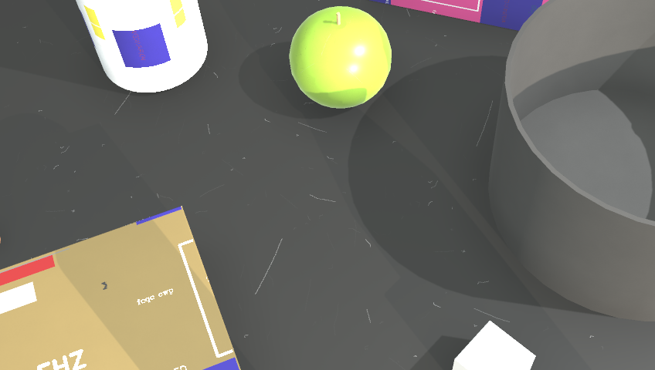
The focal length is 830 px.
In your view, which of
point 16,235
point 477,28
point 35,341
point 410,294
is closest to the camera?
point 35,341

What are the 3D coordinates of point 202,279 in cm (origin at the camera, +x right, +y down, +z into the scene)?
(-7.5, 5.7, 49.9)

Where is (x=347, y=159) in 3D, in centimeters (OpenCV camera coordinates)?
(1.5, -1.9, 61.2)

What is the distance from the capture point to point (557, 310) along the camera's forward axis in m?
0.54

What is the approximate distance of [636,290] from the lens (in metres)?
0.50

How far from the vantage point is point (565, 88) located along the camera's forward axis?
62.3cm

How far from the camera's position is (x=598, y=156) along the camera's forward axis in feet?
1.96

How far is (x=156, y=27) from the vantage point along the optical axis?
1.960 feet

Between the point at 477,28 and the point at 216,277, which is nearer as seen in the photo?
the point at 216,277

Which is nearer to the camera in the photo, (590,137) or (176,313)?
(176,313)

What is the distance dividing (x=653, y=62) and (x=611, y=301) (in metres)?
0.19

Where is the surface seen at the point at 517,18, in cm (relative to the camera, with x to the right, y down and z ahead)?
(15.3, -13.4, 66.5)

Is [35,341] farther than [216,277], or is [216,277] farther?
[216,277]

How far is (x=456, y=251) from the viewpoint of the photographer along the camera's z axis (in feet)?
1.85

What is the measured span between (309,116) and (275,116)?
1.03 inches

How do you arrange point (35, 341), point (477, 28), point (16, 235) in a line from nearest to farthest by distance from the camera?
point (35, 341)
point (16, 235)
point (477, 28)

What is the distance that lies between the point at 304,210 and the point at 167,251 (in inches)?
4.55

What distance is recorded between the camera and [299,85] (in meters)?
0.61

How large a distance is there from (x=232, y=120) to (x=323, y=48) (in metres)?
0.10

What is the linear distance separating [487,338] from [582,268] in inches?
2.85

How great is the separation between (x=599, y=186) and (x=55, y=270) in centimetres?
37.0

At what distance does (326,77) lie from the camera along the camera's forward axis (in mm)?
590

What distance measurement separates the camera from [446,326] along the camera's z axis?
534 mm
